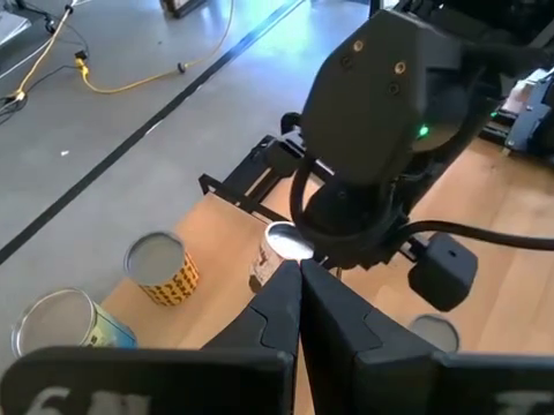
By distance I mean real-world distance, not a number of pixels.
A straight line from the spot at column 38, row 111 to the spot at column 428, row 44 would be 2.63 meters long.
The segment joining the spot at column 62, row 90 and the spot at column 337, row 193 has a length of 2.65 meters.
distance from the spot at column 67, row 149 to the spot at column 135, row 51 is roughly 0.93 meters
Between the spot at column 67, row 149 and the spot at column 434, row 324, the one lying at greater depth is the spot at column 67, row 149.
In terms of distance to the camera, between the spot at column 428, row 44 and the spot at column 135, row 51 the larger belongs to the spot at column 135, row 51.
The range from the camera to the spot at column 38, row 111 is 2.24 meters.
From the viewpoint of this photo, the spot at column 62, row 90 is 2.34 meters away.
